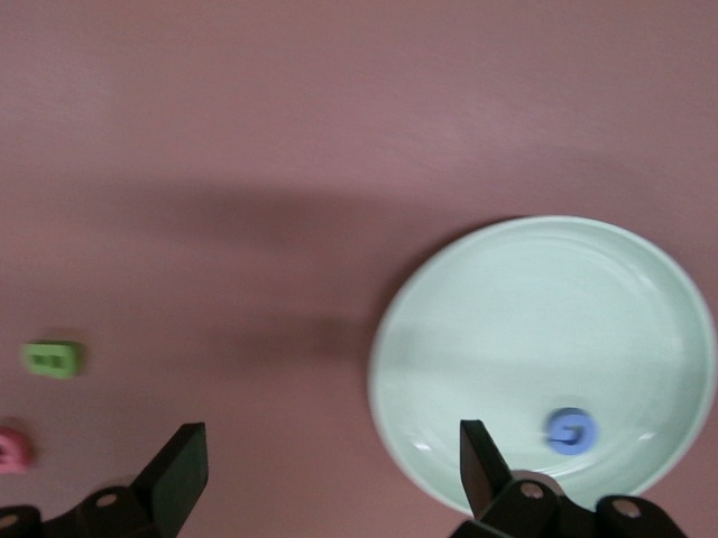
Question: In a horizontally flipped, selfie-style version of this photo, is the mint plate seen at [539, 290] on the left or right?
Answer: left

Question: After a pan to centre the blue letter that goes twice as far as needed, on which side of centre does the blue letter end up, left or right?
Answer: left

